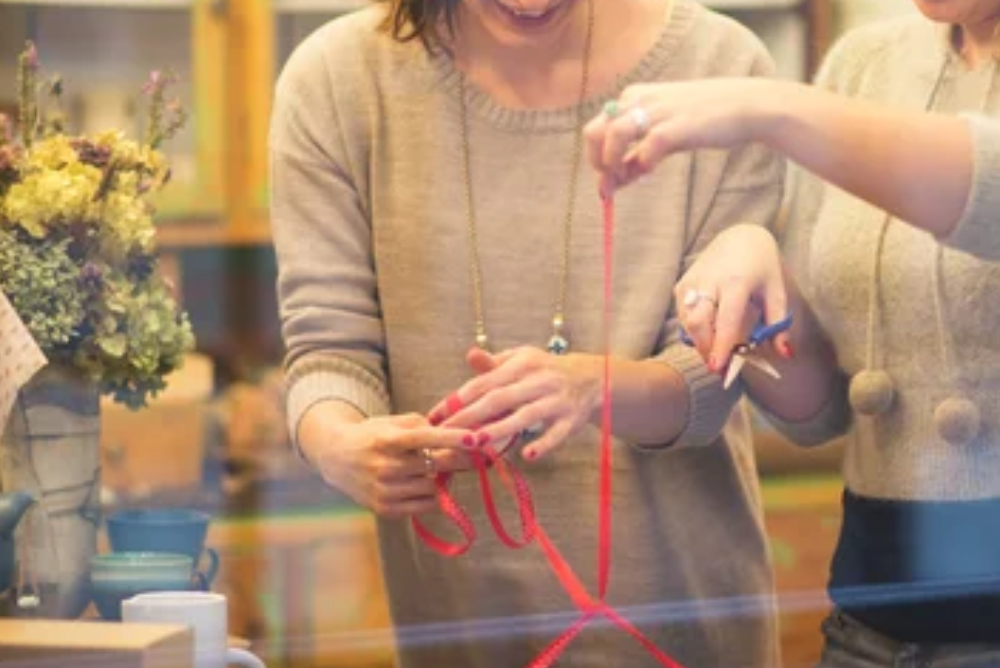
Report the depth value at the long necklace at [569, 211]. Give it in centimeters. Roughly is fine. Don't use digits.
three hundred twenty-two centimetres
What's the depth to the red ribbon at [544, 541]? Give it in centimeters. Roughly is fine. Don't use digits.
three hundred twenty-six centimetres
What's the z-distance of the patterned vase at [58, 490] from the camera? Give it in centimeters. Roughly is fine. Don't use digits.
three hundred thirty-seven centimetres
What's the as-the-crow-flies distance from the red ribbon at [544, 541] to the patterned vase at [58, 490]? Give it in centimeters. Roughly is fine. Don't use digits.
forty-six centimetres
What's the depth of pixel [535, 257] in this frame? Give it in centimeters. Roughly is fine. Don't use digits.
three hundred twenty-four centimetres
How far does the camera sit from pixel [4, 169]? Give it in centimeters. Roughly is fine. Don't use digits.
three hundred thirty-two centimetres
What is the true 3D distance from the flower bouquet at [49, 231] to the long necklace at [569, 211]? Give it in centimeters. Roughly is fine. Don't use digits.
forty-eight centimetres
